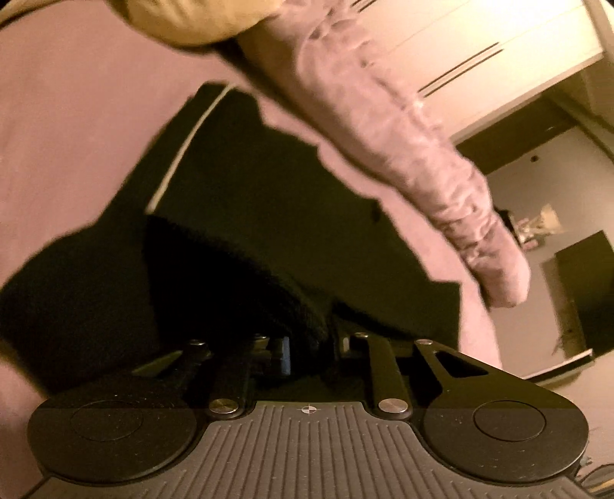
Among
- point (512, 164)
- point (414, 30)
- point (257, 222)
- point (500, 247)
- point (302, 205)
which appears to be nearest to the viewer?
point (257, 222)

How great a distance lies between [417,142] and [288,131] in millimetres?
296

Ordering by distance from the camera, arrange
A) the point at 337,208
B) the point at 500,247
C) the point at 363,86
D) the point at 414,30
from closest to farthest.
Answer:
the point at 337,208, the point at 363,86, the point at 500,247, the point at 414,30

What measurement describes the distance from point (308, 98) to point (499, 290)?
80.0 centimetres

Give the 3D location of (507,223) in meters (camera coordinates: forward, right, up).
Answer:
(2.070, 1.757, 0.262)

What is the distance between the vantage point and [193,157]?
22.4cm

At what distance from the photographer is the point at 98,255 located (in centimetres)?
14.0

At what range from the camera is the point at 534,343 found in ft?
5.171

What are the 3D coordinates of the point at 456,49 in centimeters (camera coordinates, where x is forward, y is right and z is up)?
(143.7, 105.0, 144.3)

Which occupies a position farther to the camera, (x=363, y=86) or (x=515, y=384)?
(x=363, y=86)

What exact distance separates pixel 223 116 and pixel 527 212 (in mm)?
2984

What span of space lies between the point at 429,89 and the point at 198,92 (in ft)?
6.832

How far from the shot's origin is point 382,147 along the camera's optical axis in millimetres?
501

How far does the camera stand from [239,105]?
0.869ft

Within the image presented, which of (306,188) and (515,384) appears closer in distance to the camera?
(515,384)

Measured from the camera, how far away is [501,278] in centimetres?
74.3

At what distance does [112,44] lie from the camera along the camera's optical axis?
0.220 m

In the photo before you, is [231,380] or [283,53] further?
[283,53]

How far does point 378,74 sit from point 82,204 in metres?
0.844

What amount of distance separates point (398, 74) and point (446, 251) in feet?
1.988

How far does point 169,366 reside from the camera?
3.05 inches

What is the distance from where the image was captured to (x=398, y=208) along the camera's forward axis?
575 mm

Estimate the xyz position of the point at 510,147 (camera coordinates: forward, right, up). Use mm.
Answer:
(2726, 2505, 1310)
